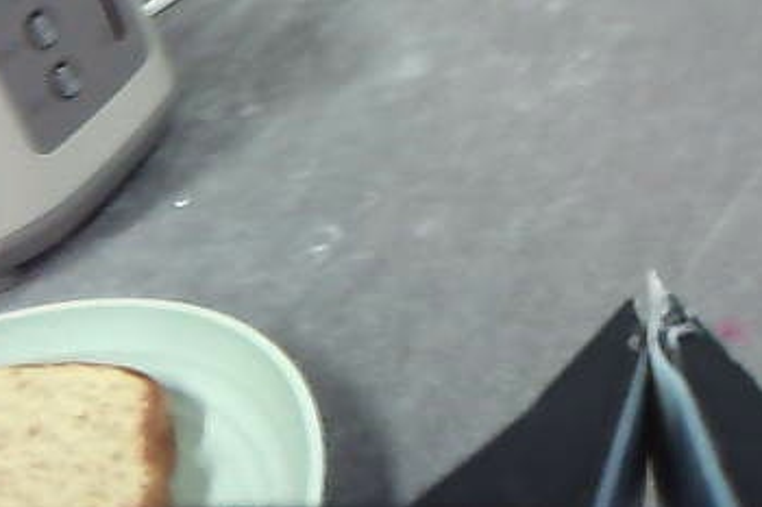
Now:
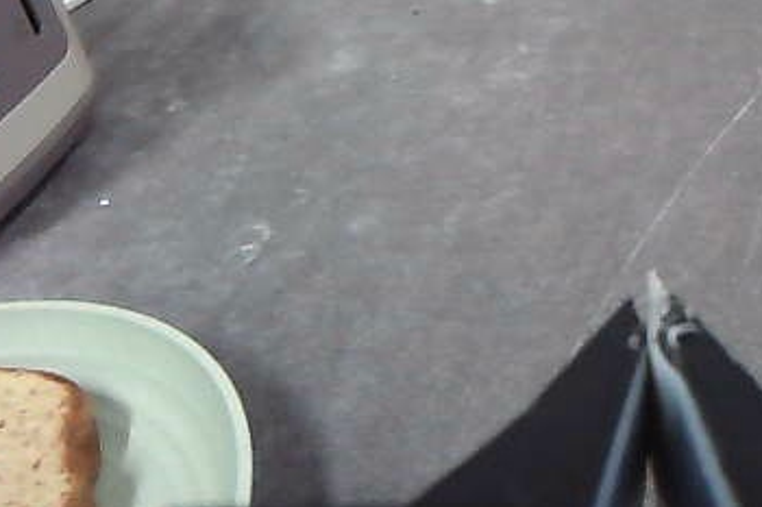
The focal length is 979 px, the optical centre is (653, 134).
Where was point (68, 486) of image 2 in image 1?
[146, 478]
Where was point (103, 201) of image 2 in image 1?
[179, 202]
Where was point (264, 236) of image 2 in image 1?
[334, 237]
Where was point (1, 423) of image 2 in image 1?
[83, 415]
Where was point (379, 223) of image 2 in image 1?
[444, 226]
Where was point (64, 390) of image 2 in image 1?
[143, 385]
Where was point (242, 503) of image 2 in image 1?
[313, 499]
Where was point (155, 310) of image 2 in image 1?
[230, 308]
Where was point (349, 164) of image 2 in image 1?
[415, 168]
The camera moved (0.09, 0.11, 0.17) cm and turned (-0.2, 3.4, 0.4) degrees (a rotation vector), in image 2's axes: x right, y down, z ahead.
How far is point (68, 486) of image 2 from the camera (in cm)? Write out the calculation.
Same point in image 1: (146, 478)
Lens distortion: small
Without the rotation = (146, 478) rotated by (0.2, -3.4, -0.4) degrees = (73, 489)
Shift in x = 73 − 68 = 5 px, too small to triangulate
Depth by eye ≈ 24.8 cm
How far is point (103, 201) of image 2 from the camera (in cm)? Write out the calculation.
Same point in image 1: (179, 202)
Lens distortion: small
Without the rotation = (179, 202) rotated by (0.2, -3.4, -0.4) degrees = (106, 204)
Shift in x = 106 − 103 = 3 px, too small to triangulate
Depth by eye ≈ 39.1 cm
